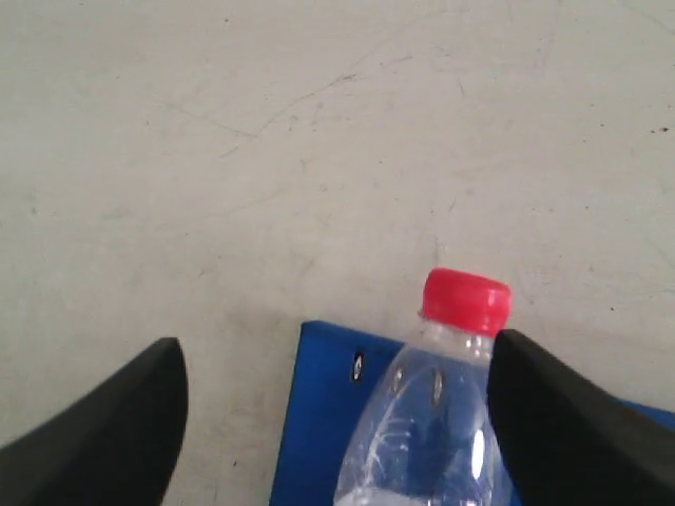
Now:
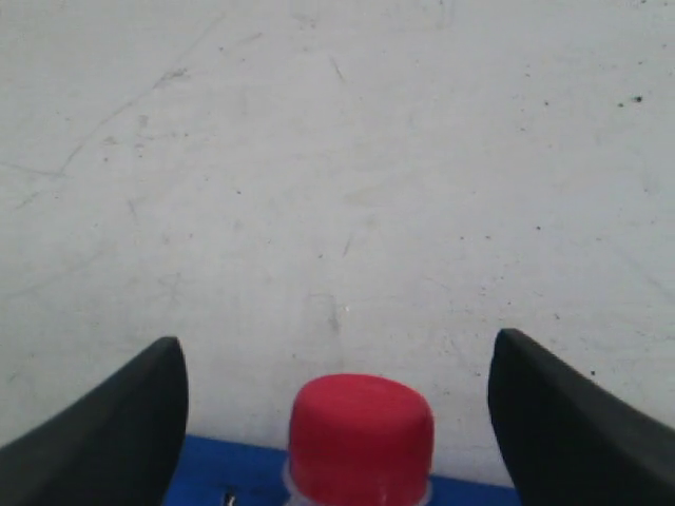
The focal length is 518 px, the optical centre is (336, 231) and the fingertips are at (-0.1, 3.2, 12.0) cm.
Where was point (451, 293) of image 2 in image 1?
[521, 245]
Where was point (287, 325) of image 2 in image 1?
[402, 255]
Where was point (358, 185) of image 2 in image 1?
[464, 166]
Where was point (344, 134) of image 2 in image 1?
[459, 130]
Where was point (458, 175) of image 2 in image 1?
[535, 166]
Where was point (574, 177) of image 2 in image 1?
[615, 176]
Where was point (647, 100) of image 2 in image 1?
[670, 131]
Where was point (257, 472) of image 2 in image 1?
[376, 344]
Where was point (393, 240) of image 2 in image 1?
[485, 206]
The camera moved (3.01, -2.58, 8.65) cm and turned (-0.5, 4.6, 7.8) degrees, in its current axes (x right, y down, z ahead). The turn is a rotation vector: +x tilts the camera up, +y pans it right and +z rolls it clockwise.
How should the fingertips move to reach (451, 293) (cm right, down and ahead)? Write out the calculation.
In image 1: (521, 245)
Lens distortion: small
Corrected for the turn = (521, 245) rotated by (0.5, -4.6, -7.8) degrees = (475, 218)
Shift in y = 218 - 293 = -75 px
Pixels from centre = 218 - 231 = -13 px
Depth = (focal length * move down - pixels from centre * move ahead) / shift = (518 * (-2.58) - (-13) * 8.65) / (-75) = (-1336.44 - (-112.45)) / (-75) = -1223.99 / (-75) = 16.3 cm
Right of the camera = (x - centre x) * depth / focal length = (451 - 336) * 16.3 / 518 = 3.6 cm
Down from the camera = (y - centre y) * depth / focal length = (293 - 231) * 16.3 / 518 = 2.0 cm
Offset = (right, down, depth) - fingertips = (3.6, 2.0, 16.3) - (-0.1, 3.2, 12.0) = (3.7, -1.2, 4.3) cm
Would the fingertips close on that exact spot? no
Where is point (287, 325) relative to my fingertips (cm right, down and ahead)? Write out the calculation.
In image 1: (402, 255)
Lens distortion: small
Corrected for the turn = (402, 255) rotated by (0.5, -4.6, -7.8) degrees = (363, 244)
Shift in y = 244 - 325 = -81 px
Pixels from centre = 244 - 231 = 13 px
Depth = (focal length * move down - pixels from centre * move ahead) / shift = (518 * (-2.58) - 13 * 8.65) / (-81) = (-1336.44 - 112.45) / (-81) = -1448.89 / (-81) = 17.9 cm
Right of the camera = (x - centre x) * depth / focal length = (287 - 336) * 17.9 / 518 = -1.7 cm
Down from the camera = (y - centre y) * depth / focal length = (325 - 231) * 17.9 / 518 = 3.2 cm
Offset = (right, down, depth) - fingertips = (-1.7, 3.2, 17.9) - (-0.1, 3.2, 12.0) = (-1.6, 0.0, 5.9) cm
Would the fingertips close on that exact spot? no
